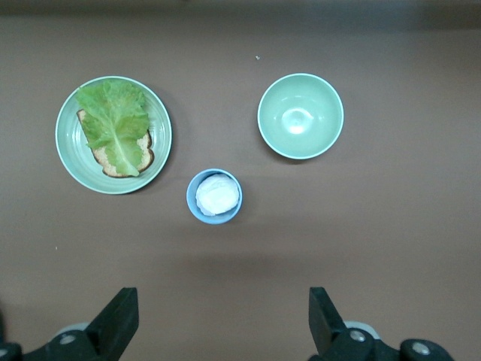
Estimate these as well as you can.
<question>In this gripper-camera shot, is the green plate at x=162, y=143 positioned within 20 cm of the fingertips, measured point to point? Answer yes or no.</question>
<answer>No.</answer>
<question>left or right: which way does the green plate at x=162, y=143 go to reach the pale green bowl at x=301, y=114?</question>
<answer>right</answer>
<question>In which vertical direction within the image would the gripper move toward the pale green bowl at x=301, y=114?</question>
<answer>up</answer>
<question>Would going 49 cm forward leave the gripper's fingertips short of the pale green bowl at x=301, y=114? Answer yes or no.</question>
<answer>No.</answer>
